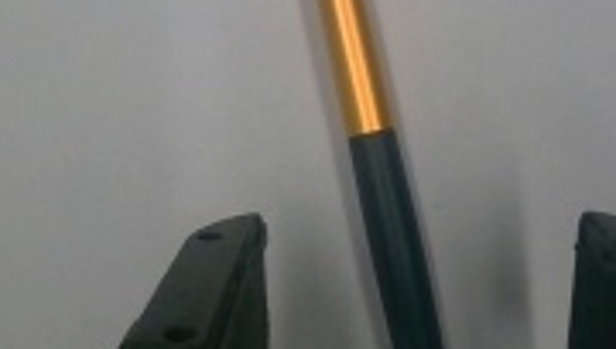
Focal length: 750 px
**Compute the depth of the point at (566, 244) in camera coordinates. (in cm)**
11.8 cm.

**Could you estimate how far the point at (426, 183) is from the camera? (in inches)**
4.7 in.

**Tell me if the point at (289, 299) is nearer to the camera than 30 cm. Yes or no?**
Yes.

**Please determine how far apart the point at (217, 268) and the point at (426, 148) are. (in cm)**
4.9 cm.

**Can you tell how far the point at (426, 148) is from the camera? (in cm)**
12.0 cm.

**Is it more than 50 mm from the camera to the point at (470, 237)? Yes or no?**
Yes.

